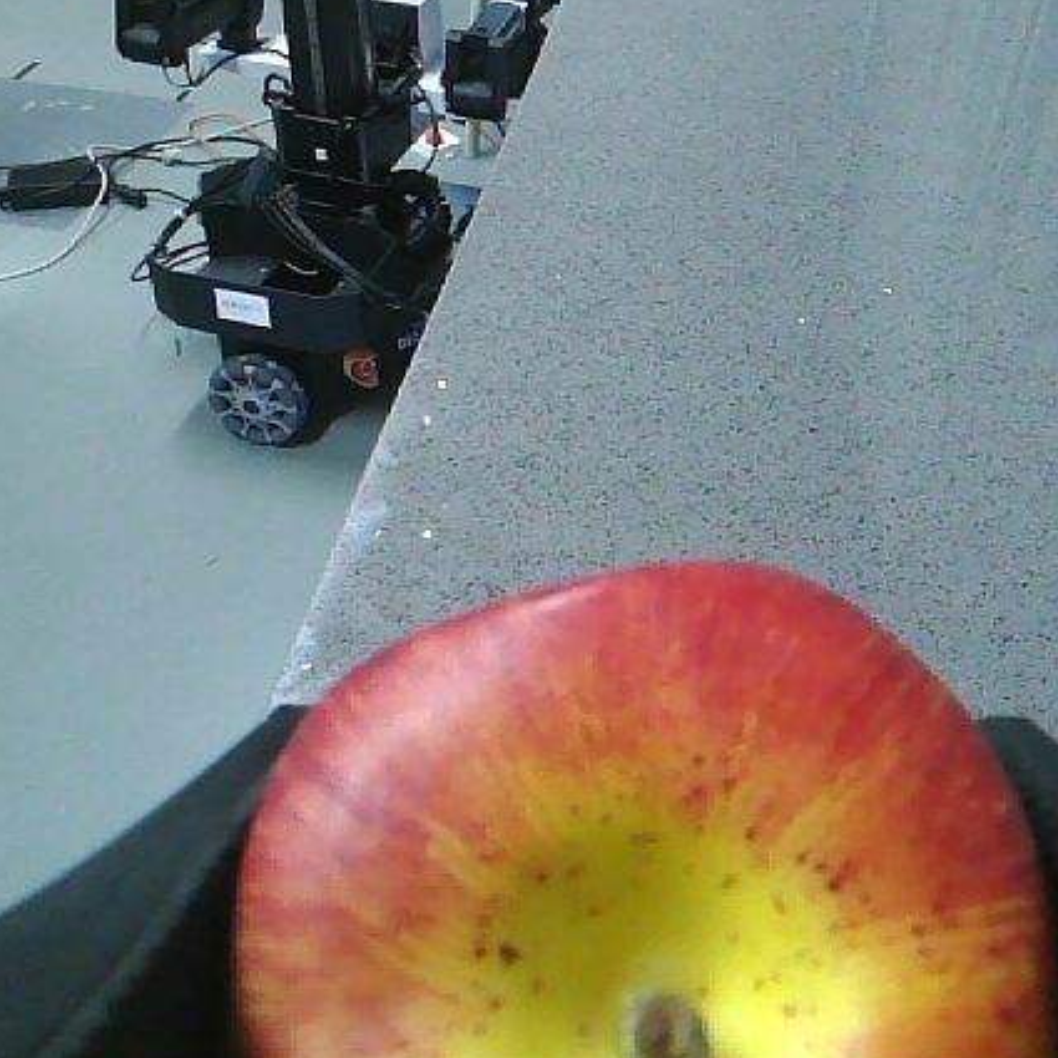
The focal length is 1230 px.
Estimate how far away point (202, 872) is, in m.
0.086
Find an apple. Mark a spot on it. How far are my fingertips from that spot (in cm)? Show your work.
Where the fingertips would meet: at (660, 800), depth ≈ 12.0 cm
Apple: at (648, 850), depth ≈ 8.8 cm
Ahead = object depth - fingertip depth = 8.8 - 12.0 = -3.2 cm
Right of the fingertips ≈ -0.1 cm
Down from the fingertips ≈ -0.5 cm
Distance = √(ahead² + right² + down²) = √((-3.2)² + (-0.1)² + (-0.5)²) = 3.2 cm
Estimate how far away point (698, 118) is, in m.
0.947
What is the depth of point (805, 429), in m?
0.651
